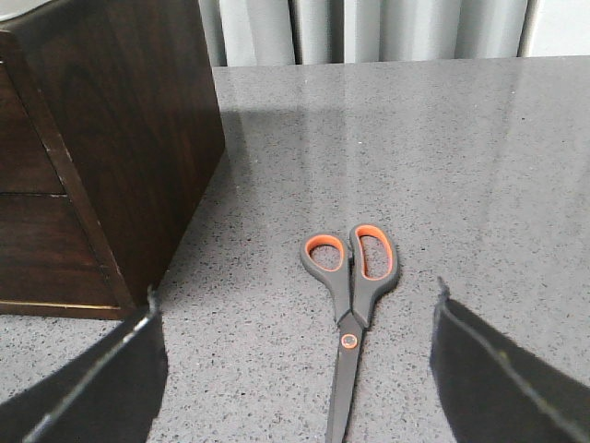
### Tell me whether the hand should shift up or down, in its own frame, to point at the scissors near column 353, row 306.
Down

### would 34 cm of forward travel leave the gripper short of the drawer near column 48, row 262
No

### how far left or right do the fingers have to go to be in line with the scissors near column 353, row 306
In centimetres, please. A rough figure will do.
Right by 4 cm

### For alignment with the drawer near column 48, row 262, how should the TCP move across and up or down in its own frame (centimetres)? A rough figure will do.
Left by 16 cm, then down by 7 cm

